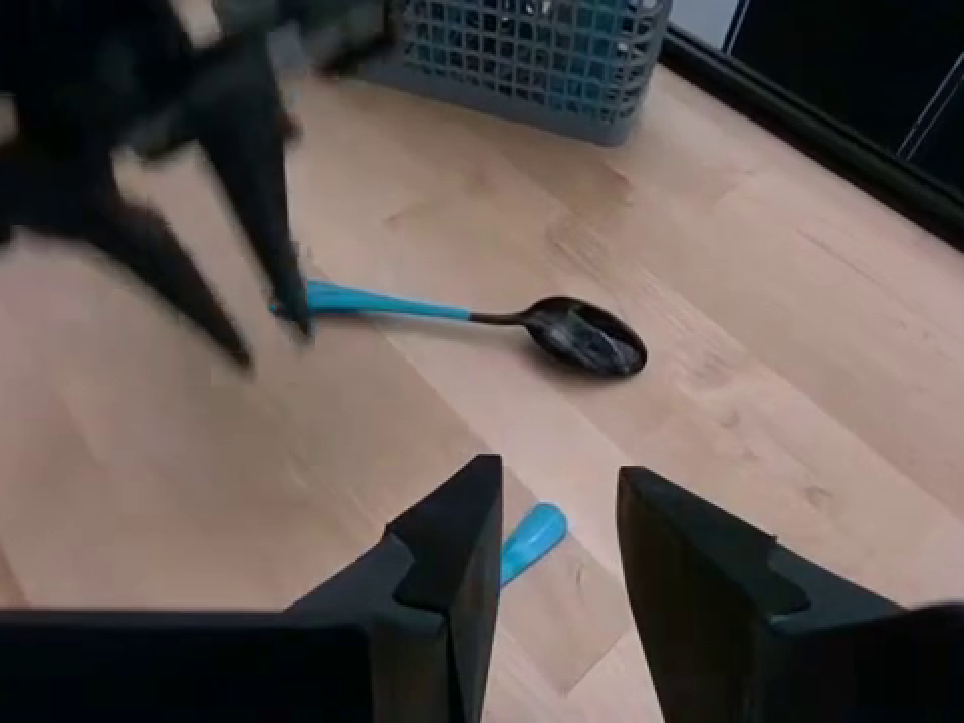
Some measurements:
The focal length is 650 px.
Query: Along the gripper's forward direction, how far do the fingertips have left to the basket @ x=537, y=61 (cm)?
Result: approx. 34.1cm
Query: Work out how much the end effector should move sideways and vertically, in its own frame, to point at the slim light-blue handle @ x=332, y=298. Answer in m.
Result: left: 0.100m, down: 0.030m
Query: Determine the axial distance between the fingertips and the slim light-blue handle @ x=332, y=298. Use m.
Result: approx. 0.232m
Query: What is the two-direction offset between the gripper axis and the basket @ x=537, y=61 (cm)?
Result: right: 0.9cm, up: 9.1cm
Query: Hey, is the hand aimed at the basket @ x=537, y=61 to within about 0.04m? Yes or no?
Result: no
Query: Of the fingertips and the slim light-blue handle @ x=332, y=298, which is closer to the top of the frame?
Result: the slim light-blue handle @ x=332, y=298
